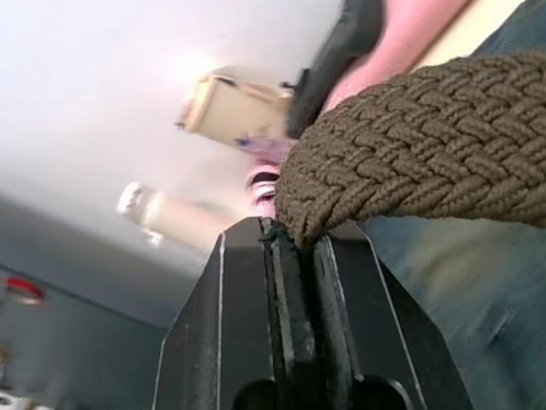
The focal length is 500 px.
Q1. Identify whichever of the point at (48,207) and the point at (12,85) lies farther from the camera.
a) the point at (12,85)
b) the point at (48,207)
A1. b) the point at (48,207)

Q2. Give me the range from the camera to the point at (282,231).
a) 41.4 centimetres
b) 23.8 centimetres
c) 13.7 centimetres
d) 7.9 centimetres
A2. d) 7.9 centimetres

Q3. Check: the point at (279,243) nearer than 20 centimetres to camera?
a) No
b) Yes
A3. b) Yes

Q4. Say whether the point at (268,151) is located less than 100 centimetres from the camera that shot this.
a) No
b) Yes
A4. b) Yes

